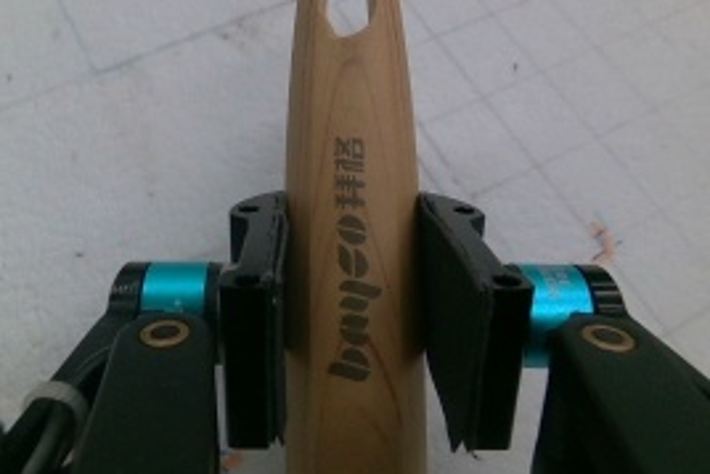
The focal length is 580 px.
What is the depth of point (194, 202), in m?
0.142
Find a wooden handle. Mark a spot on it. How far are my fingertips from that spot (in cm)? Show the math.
Where the fingertips would meet: at (345, 252), depth ≈ 11.4 cm
Wooden handle: at (353, 334), depth ≈ 8.7 cm
Forward = object depth - fingertip depth = 8.7 - 11.4 = -2.7 cm
Right of the fingertips ≈ -0.1 cm
Down from the fingertips ≈ 1.1 cm
Distance = √(forward² + right² + down²) = √((-2.7)² + (-0.1)² + 1.1²) = 2.9 cm
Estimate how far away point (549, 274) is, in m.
0.083
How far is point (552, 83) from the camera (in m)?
0.158
